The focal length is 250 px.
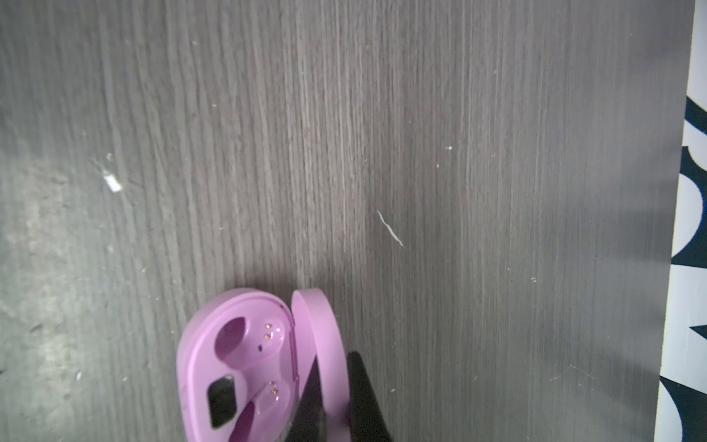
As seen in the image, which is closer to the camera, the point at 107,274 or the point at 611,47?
the point at 107,274

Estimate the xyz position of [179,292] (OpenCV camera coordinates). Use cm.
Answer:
(-6.3, 2.6, 9.8)

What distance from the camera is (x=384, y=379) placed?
135mm

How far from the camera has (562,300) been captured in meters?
0.193

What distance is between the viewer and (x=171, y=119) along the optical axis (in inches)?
3.70

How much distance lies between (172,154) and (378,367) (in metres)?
0.135

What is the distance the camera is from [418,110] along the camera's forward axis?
13.3 cm

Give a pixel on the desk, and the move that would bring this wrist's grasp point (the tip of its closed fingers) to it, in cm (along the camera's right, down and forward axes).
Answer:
(459,153), offset (7.1, -8.9, 5.1)

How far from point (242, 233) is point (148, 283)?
3.7 centimetres

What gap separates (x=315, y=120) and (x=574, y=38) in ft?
0.684

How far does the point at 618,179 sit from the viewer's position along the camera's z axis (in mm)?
213

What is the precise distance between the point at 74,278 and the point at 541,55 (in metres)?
0.272

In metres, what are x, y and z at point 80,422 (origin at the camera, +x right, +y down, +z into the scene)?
(-0.094, 0.068, 0.089)

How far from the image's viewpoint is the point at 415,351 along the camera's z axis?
5.60 inches

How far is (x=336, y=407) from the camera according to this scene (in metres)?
0.067

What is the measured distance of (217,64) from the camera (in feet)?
0.322

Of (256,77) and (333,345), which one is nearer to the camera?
(333,345)
